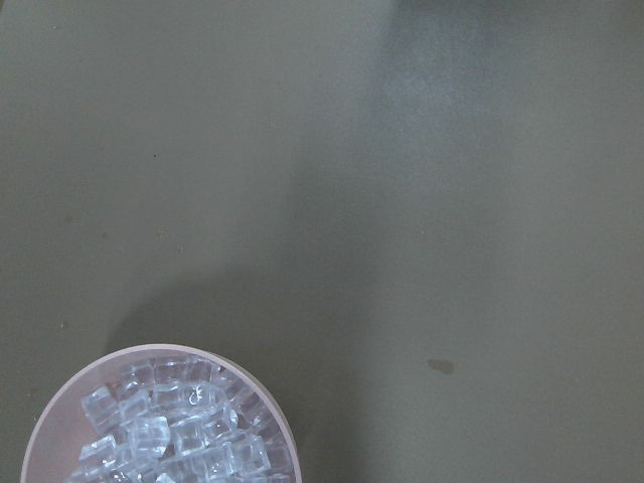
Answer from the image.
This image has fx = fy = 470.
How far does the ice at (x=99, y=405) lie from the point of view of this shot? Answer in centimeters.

35.7

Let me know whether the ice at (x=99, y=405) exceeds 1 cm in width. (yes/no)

Yes

